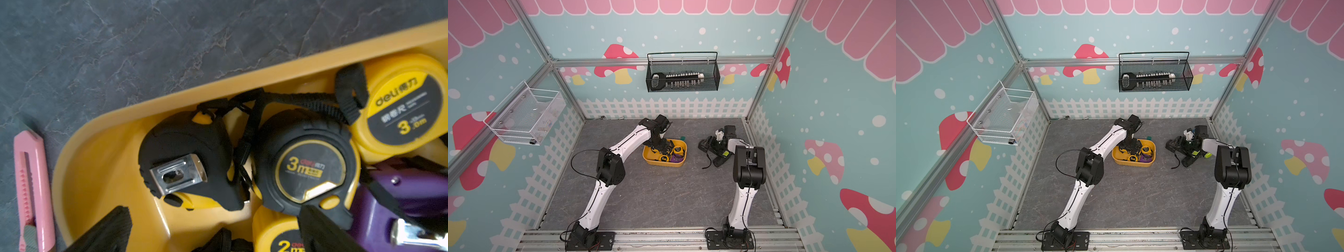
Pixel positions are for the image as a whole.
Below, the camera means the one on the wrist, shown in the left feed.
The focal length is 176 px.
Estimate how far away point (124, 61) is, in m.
0.133
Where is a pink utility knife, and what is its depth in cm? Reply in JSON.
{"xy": [33, 191], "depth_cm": 15.1}
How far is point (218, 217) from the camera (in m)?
0.154
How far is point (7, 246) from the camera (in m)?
0.185
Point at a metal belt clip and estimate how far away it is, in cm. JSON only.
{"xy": [188, 161], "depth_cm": 10.3}
